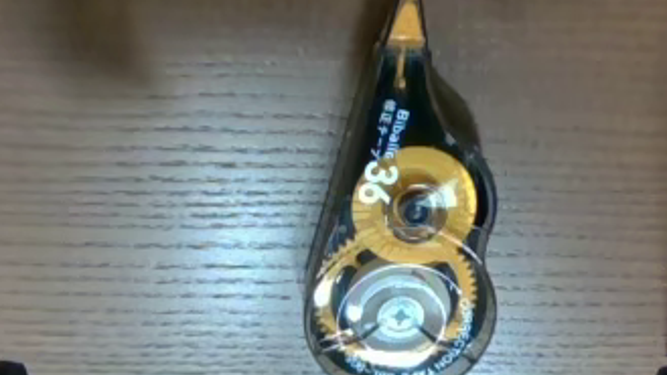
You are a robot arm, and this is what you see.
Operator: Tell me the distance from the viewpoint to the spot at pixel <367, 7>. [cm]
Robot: Its depth is about 14.6 cm.
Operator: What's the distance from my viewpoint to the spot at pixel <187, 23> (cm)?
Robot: Approximately 14.5 cm.
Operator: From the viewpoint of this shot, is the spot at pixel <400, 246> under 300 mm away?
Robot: yep
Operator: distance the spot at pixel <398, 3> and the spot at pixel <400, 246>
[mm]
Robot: approx 55 mm
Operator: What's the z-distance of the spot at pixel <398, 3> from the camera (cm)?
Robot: It's about 13.8 cm away.
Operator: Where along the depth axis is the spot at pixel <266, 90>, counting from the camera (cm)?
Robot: Looks like 15.2 cm.
